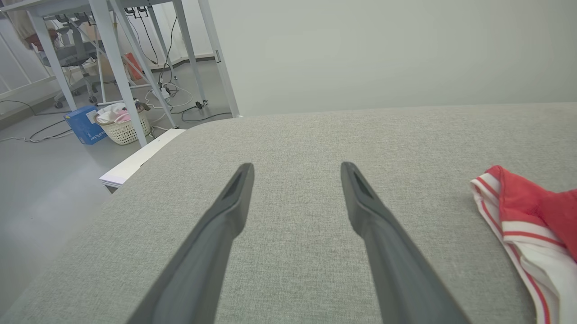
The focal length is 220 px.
Operator: Checking: how far is the basket located at (124, 128) from my camera right now (cm)?
Robot: It's 122.8 cm away.
Operator: Estimate how far from the lens the spot at pixel (495, 95) is. Answer in cm.
Robot: Looks like 55.9 cm.
Operator: I'm wondering how far the spot at pixel (268, 133) is from the basket located at (124, 128). Answer in cm.
Robot: Somewhere around 123.8 cm.
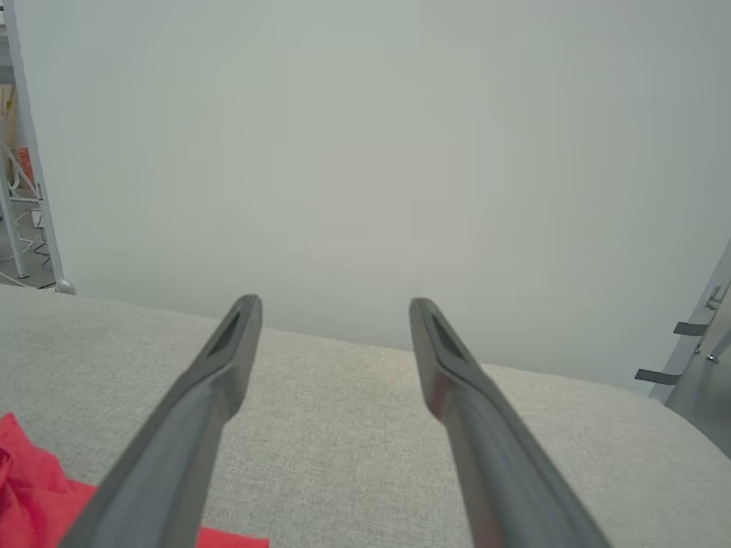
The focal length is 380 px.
Operator: Checking: how far is the spot at pixel (507, 461) from my camera right now (cm)?
Robot: It's 6.6 cm away.
Operator: Estimate how far from the lens the spot at pixel (324, 510) is. Answer in cm.
Robot: Looks like 25.5 cm.
Operator: I'm wondering how far the spot at pixel (324, 510) is from the spot at pixel (140, 30). Answer in cm.
Robot: Somewhere around 72.0 cm.
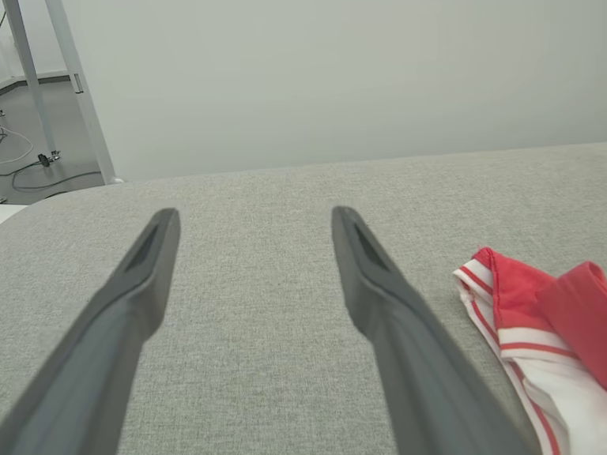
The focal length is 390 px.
Operator: Checking: how far is the spot at pixel (172, 378) from my camera right now (cm)?
Robot: It's 24.1 cm away.
Operator: Estimate how far from the lens the spot at pixel (233, 176) is. Answer in cm.
Robot: Looks like 47.2 cm.
Operator: I'm wondering how far the spot at pixel (46, 260) is from the spot at pixel (233, 176). Answer in cm.
Robot: Somewhere around 22.9 cm.
